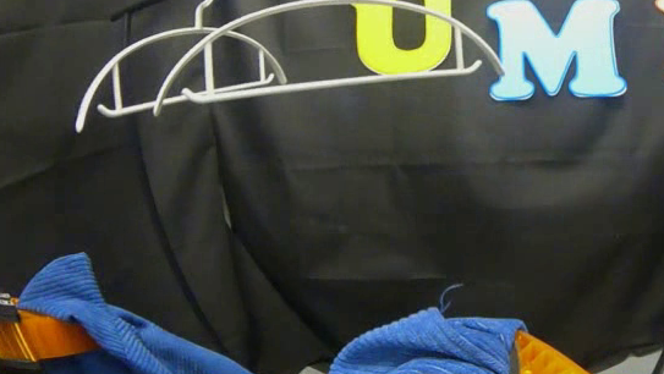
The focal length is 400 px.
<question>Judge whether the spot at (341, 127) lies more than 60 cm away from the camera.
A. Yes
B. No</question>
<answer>A</answer>
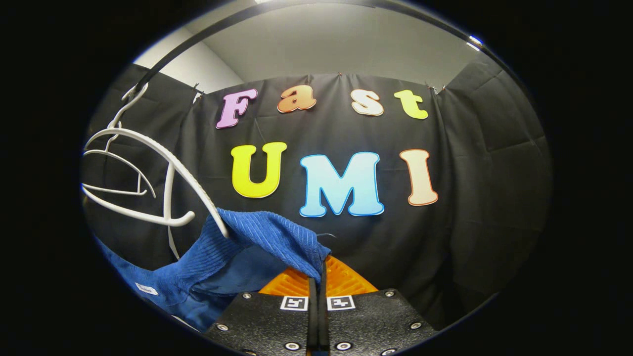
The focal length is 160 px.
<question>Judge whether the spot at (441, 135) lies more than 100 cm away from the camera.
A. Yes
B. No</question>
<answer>B</answer>
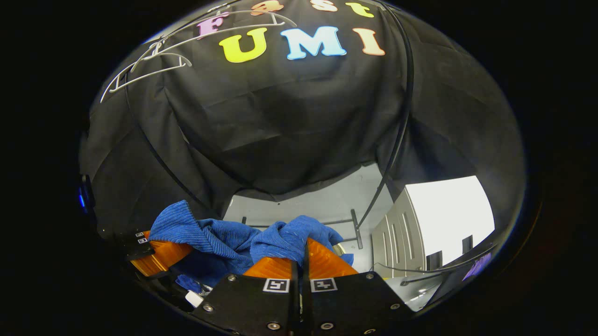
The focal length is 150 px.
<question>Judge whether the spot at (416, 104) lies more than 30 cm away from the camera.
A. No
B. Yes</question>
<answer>B</answer>
